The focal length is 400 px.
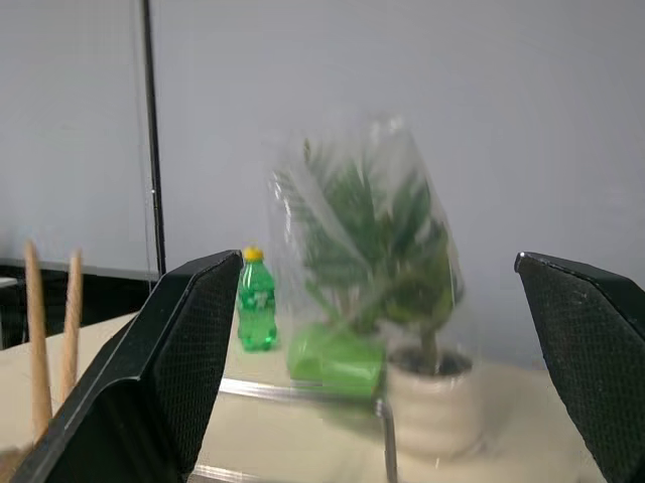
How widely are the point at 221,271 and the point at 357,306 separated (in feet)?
0.851

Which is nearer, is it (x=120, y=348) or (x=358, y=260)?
(x=120, y=348)

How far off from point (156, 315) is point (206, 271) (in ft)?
0.052

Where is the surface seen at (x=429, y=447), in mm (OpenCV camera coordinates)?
(102, 188, 361)

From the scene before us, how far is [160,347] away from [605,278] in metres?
0.081

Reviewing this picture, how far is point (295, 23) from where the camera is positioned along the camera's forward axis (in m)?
0.835

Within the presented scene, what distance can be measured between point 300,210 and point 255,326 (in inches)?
12.55

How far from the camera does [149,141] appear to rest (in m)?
1.073

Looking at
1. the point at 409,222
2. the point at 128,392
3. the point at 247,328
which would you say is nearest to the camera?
the point at 128,392

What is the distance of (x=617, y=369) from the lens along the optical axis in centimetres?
6.6

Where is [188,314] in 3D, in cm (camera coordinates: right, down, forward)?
(-2.3, 1.3, 6.9)

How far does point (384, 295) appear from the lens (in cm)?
31.7

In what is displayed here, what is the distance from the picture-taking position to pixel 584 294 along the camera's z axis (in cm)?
7.5

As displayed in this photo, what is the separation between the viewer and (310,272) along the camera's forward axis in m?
0.366

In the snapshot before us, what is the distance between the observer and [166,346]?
0.204 ft

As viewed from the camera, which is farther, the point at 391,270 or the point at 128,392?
the point at 391,270

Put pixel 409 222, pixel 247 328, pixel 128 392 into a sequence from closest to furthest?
pixel 128 392 < pixel 409 222 < pixel 247 328

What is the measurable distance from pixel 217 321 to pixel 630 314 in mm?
75

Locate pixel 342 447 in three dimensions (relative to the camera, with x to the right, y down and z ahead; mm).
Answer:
(23, 199, 383)

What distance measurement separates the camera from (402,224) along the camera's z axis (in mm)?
303

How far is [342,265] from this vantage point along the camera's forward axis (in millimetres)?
319
